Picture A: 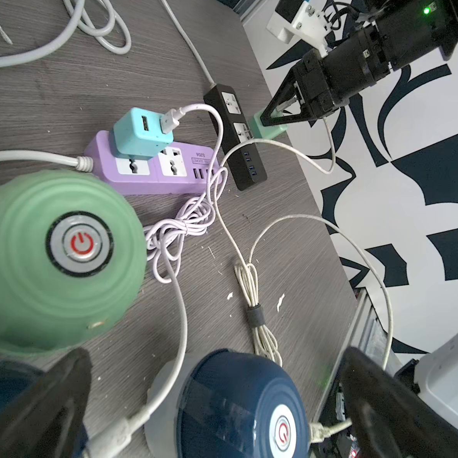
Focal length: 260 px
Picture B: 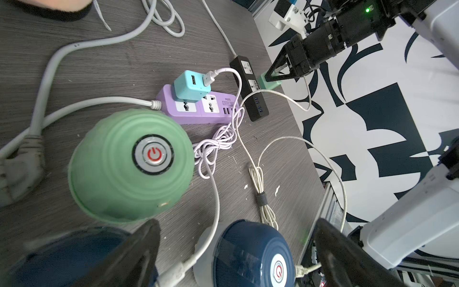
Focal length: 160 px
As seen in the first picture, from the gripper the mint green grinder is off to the left.
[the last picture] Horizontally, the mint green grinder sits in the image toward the left.
